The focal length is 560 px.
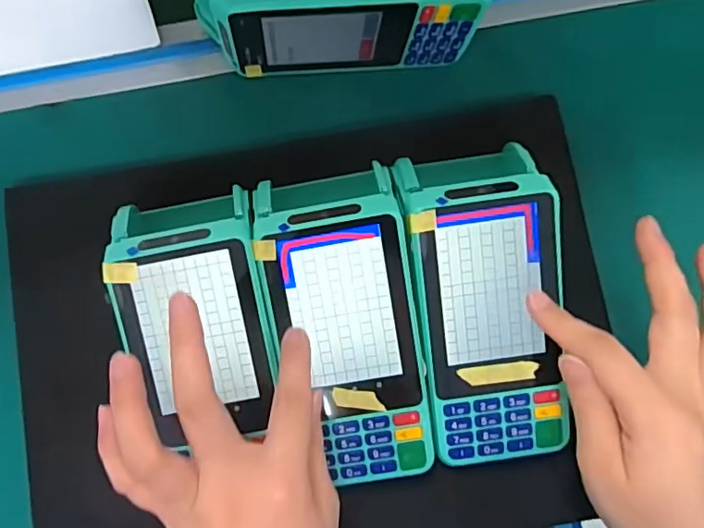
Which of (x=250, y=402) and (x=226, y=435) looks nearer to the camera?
(x=226, y=435)

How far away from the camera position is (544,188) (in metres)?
0.289

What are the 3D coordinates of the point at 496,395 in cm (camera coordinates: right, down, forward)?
(7.6, 7.0, 30.0)

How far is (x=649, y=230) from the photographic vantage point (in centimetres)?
28.3

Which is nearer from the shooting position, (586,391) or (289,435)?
(289,435)

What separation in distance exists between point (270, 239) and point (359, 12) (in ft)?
0.443

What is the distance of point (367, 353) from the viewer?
0.288m

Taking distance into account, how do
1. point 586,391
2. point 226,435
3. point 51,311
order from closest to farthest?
point 226,435
point 586,391
point 51,311

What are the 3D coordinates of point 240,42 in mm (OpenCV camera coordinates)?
(-65, -127, 326)

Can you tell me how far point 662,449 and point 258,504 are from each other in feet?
0.587

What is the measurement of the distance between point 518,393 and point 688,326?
0.276 feet

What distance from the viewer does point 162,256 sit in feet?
0.903

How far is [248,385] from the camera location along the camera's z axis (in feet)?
0.933

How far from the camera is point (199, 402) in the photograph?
0.225 metres

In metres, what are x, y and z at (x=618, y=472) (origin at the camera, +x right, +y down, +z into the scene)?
(0.121, 0.096, 0.258)

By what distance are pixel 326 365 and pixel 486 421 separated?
0.091 metres

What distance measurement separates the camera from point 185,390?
22.3cm

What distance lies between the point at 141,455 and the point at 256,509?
0.052 meters

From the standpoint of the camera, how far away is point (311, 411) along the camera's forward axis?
25.6cm

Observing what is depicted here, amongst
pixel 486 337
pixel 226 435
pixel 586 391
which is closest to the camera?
pixel 226 435

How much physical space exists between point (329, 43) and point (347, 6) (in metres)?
0.037

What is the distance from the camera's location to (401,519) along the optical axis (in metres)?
0.317
